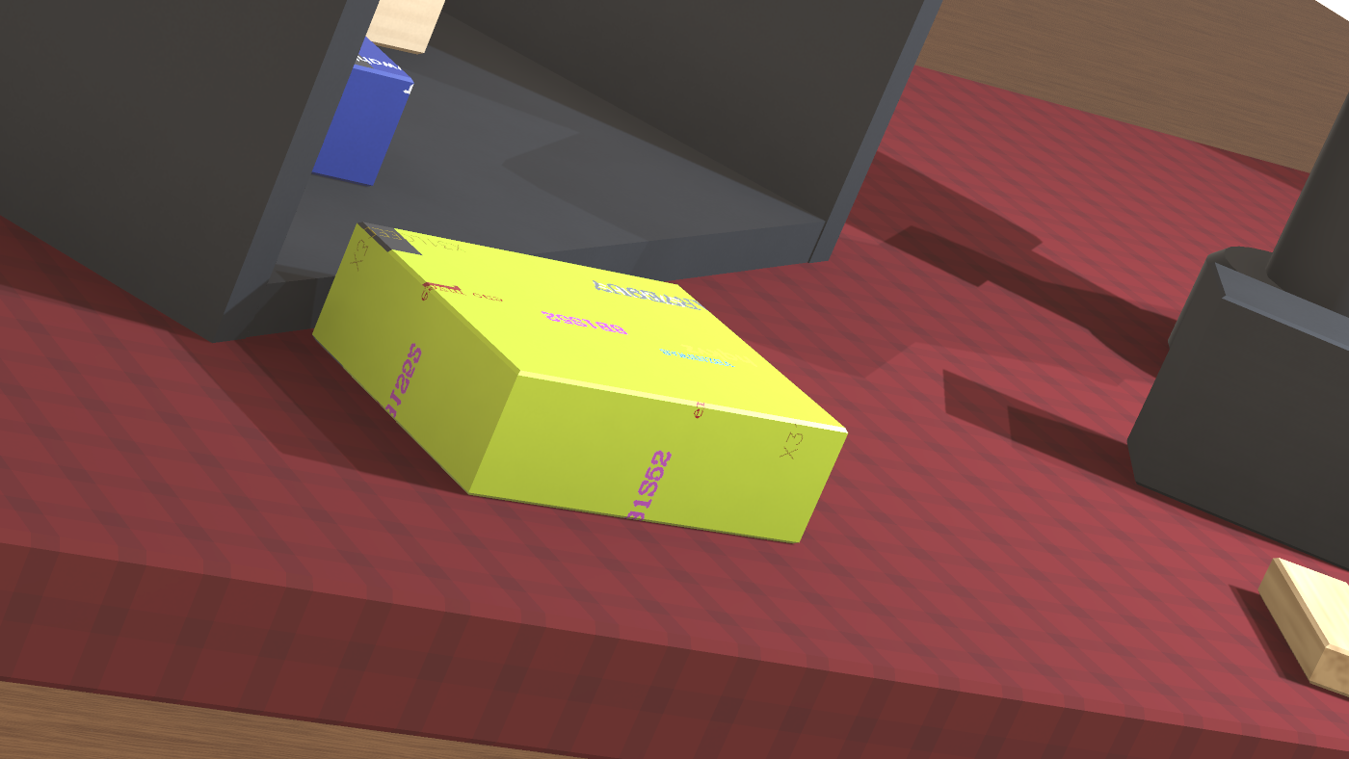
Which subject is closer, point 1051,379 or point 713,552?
point 713,552

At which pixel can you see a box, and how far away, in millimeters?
(576,386), 807 millimeters

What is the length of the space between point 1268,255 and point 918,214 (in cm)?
10.8

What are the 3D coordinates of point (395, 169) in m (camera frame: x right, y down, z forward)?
(-0.068, -0.052, 0.964)

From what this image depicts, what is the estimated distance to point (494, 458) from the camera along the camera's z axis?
80.5cm

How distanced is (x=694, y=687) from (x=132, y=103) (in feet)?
0.578

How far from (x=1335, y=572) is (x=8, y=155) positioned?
0.369m

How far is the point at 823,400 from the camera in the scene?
974 millimetres

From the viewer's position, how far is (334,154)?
930 millimetres

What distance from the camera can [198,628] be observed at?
72.2 centimetres

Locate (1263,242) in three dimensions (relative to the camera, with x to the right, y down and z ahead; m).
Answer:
(0.206, -0.048, 1.375)

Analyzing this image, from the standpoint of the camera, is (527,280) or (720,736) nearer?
(720,736)

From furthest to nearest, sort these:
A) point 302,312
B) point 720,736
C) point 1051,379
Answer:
point 1051,379 > point 302,312 > point 720,736

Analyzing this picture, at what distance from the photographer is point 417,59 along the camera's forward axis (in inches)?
42.35

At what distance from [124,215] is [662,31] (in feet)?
0.986

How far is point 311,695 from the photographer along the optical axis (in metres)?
0.741

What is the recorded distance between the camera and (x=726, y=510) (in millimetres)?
845

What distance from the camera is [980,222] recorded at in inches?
48.26
